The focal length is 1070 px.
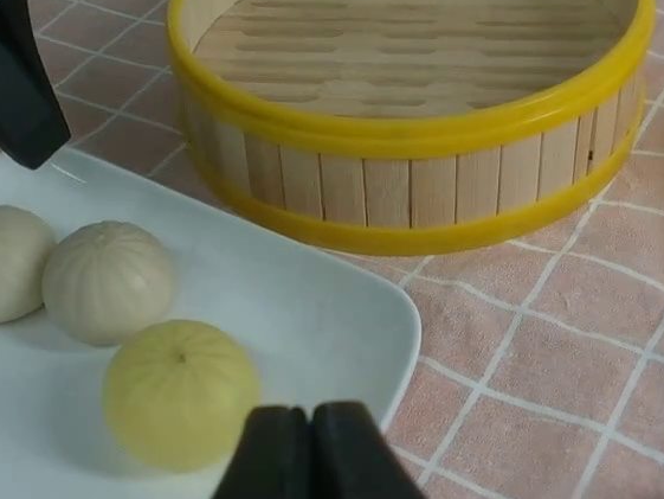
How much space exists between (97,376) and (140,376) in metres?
0.052

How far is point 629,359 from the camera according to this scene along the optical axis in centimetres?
40.1

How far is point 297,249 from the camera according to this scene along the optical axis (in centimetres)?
43.5

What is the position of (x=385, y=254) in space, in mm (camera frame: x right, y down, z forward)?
(22, 2, 447)

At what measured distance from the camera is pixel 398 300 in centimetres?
40.4

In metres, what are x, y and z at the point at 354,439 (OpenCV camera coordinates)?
(0.002, 0.018, 0.101)

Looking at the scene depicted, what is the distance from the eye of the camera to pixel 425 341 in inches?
16.22

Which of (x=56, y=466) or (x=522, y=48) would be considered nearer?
(x=56, y=466)

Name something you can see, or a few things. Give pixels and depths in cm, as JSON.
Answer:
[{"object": "yellow bun", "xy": [181, 390], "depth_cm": 36.4}]

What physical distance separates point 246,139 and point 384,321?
9.5 cm

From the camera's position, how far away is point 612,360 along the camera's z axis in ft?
1.313

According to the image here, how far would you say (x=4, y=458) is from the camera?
38.9cm

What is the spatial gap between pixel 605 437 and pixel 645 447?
0.013m

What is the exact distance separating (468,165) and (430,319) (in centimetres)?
6.1

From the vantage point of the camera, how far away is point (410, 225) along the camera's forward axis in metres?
0.437

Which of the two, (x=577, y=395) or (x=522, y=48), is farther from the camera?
(x=522, y=48)

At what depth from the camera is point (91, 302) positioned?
1.344 feet
